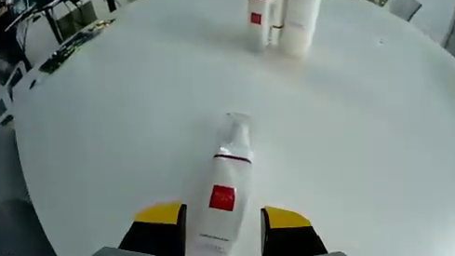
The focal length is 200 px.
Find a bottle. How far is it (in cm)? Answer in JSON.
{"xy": [217, 205], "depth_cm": 10.8}
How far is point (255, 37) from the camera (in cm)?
24.6
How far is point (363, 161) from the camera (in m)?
0.150
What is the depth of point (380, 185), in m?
0.132
